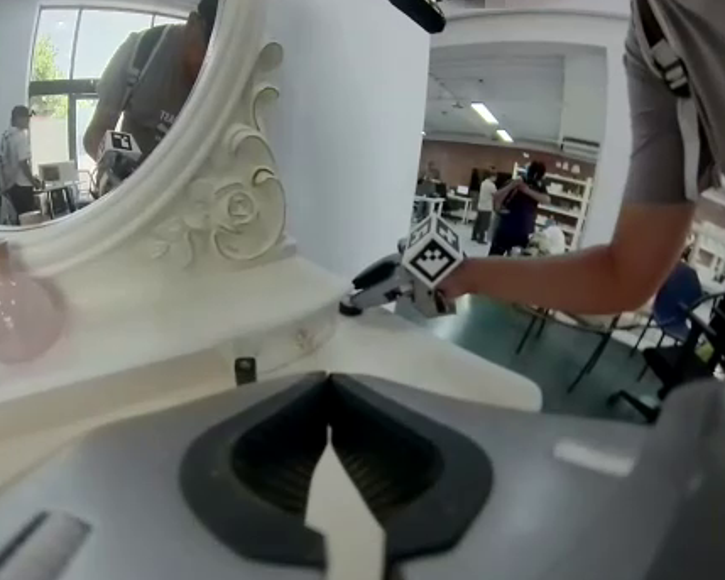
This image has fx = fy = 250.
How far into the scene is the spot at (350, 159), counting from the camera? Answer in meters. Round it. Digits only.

0.50

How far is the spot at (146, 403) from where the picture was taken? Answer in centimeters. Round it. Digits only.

21

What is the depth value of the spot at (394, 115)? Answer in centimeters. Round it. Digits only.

58

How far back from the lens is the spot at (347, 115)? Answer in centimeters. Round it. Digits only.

44

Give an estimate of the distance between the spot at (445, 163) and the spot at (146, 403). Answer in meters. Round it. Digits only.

5.71

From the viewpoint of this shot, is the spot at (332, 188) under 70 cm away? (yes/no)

Yes

